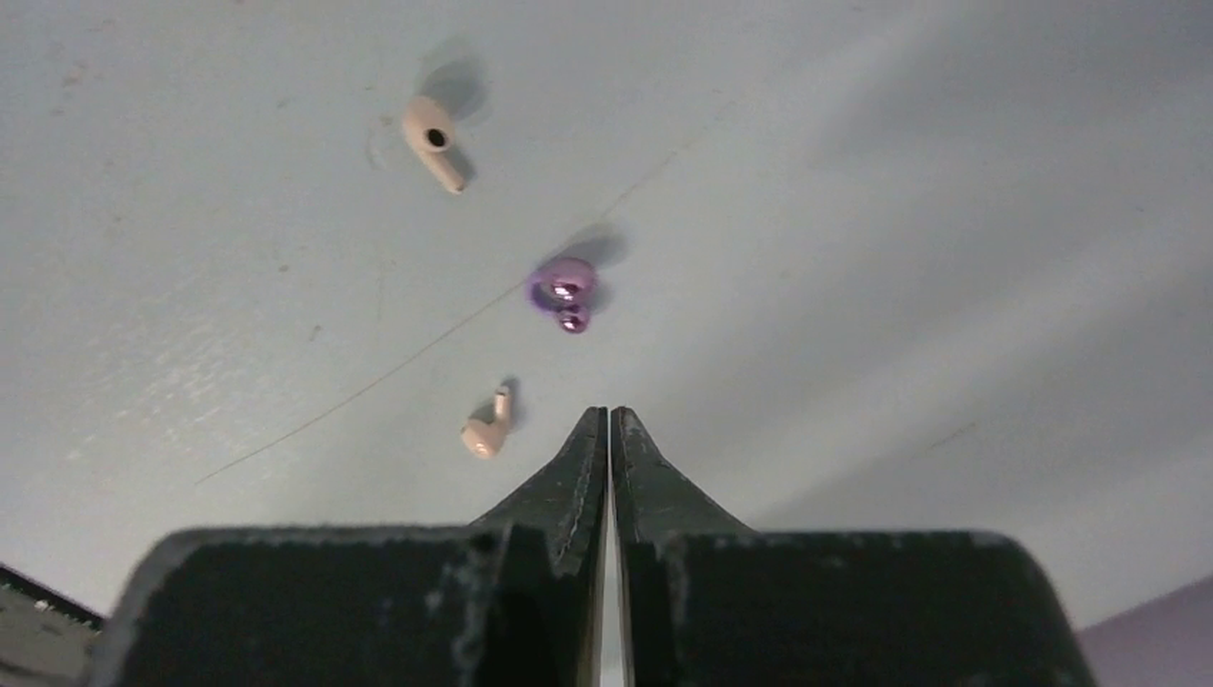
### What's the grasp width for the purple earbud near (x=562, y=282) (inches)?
1 in.

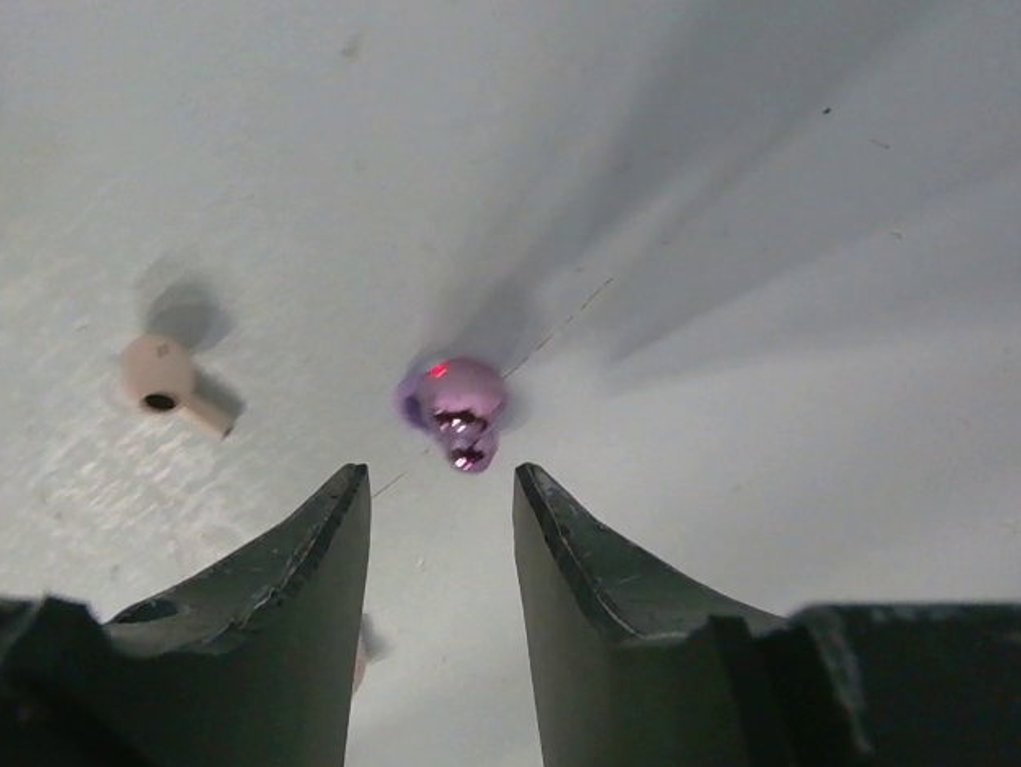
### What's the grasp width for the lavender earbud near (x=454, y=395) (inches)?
1 in.

